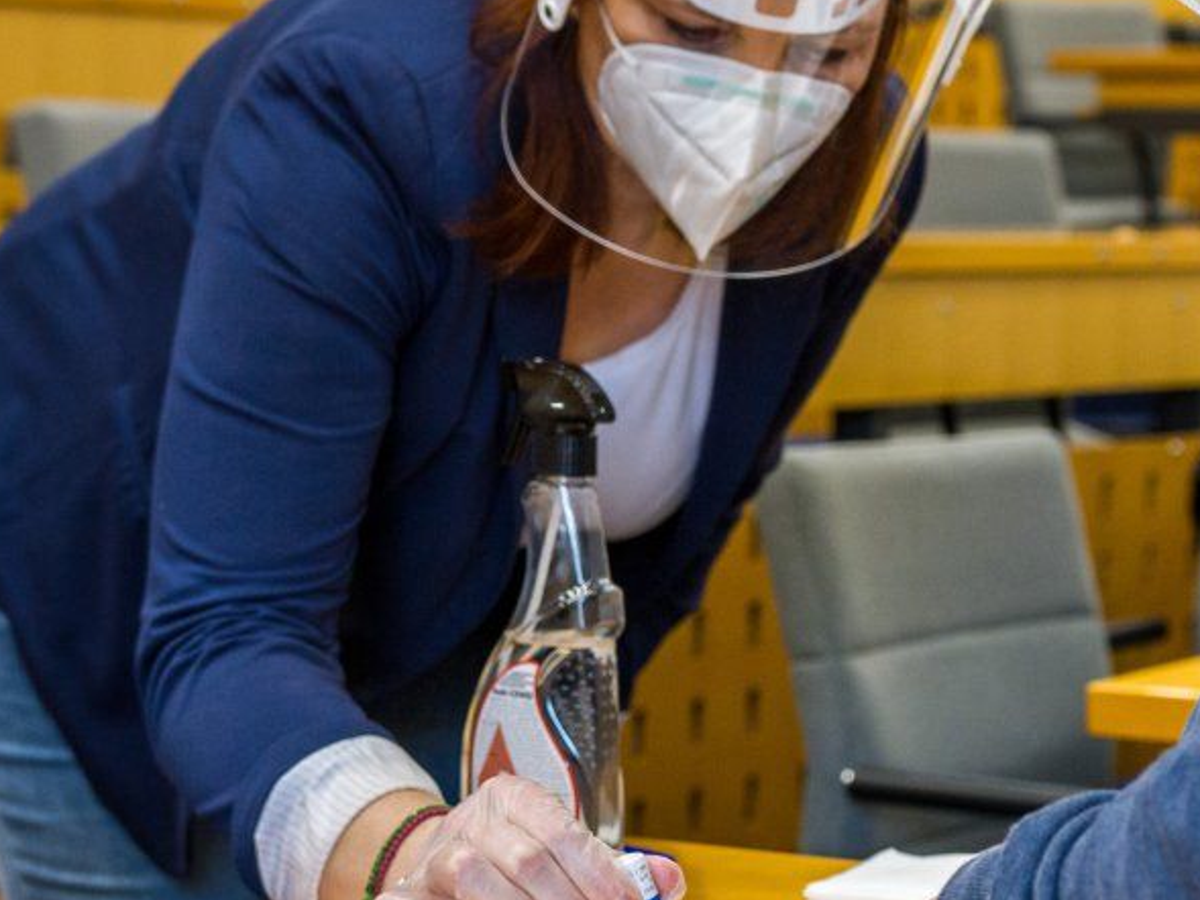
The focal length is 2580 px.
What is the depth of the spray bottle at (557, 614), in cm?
143.5
